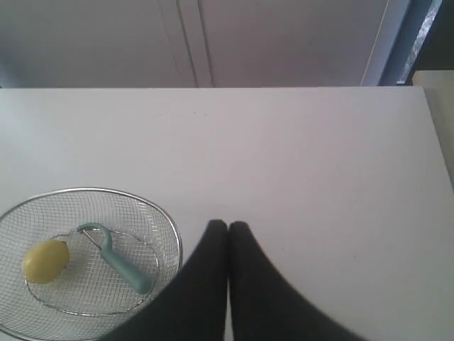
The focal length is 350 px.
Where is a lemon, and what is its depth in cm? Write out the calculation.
Location: (45, 262)
Opposite edges: (38, 245), (55, 278)
Size in pixels = sqrt((55 - 38)**2 + (278 - 245)**2) = 37 px
Actual size ~ 5.4 cm
Distance = focal length * actual size / size in pixels = 350 * 5.4 / 37 = 51.1 cm
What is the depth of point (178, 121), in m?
0.695
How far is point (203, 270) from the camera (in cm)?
8.3
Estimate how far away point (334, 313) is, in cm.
47.9
